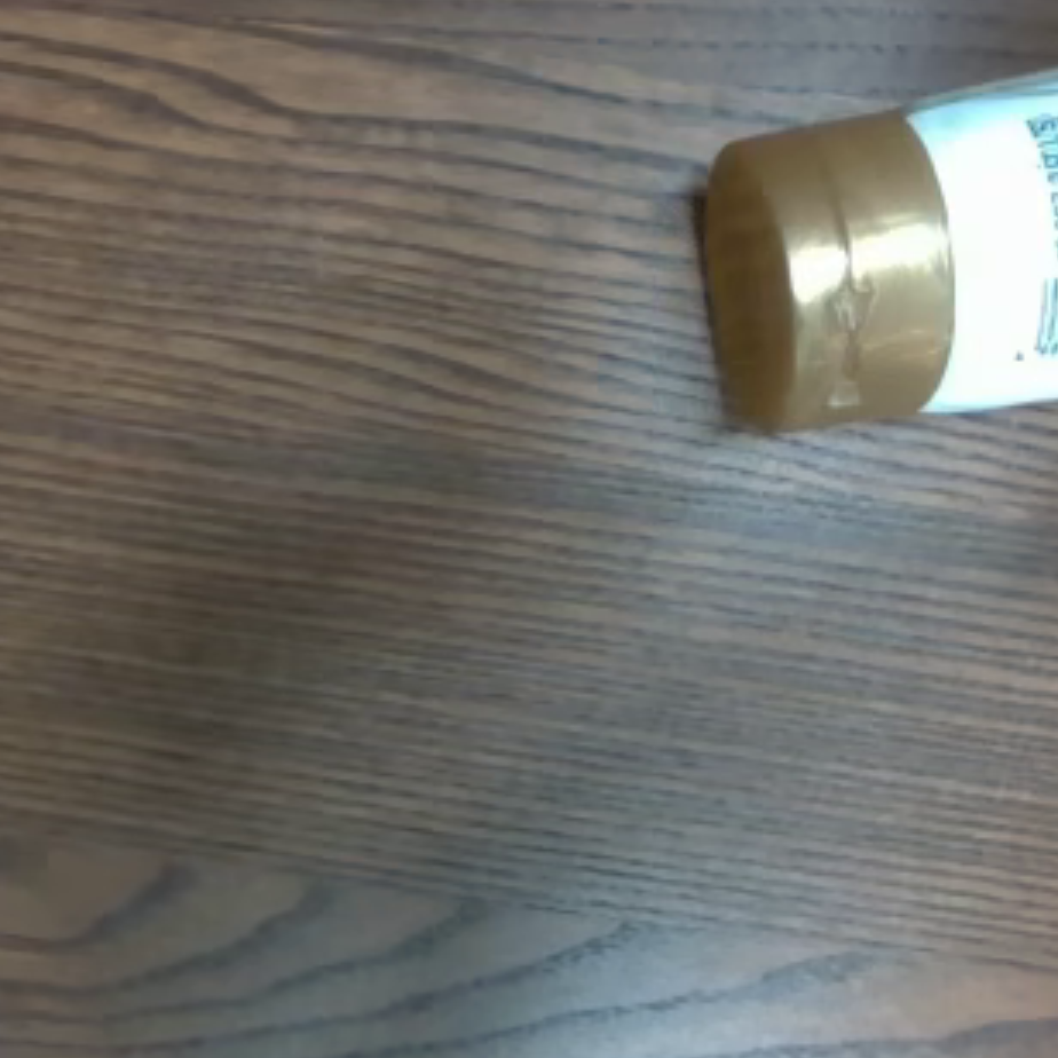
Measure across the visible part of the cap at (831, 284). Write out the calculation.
Actual span ≈ 4.4 cm
Endpoints: (810, 130), (850, 419)
Span in the image = √((850 − 810)² + (419 − 130)²) = 292 px
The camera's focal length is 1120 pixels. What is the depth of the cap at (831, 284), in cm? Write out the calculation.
Distance = focal length × actual span / span in the image = 1120 × 4.4 / 292 = 16.9 cm
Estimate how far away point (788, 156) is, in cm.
16.9
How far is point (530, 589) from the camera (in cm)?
22.1
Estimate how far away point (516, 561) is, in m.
0.220
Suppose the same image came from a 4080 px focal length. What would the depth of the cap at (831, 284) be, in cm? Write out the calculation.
Distance = focal length × actual span / span in the image = 4080 × 4.4 / 292 = 61.5 cm
